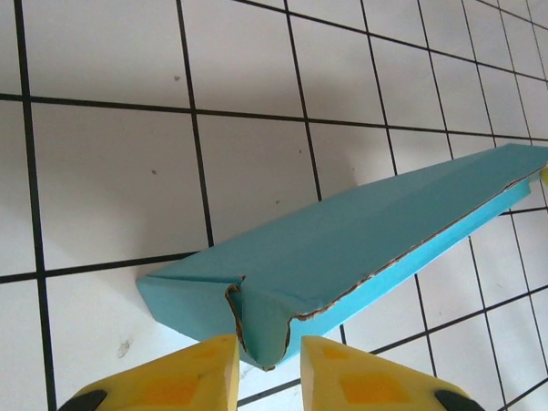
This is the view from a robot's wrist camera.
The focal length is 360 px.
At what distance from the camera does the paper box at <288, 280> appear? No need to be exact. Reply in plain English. It's about 4 inches away.
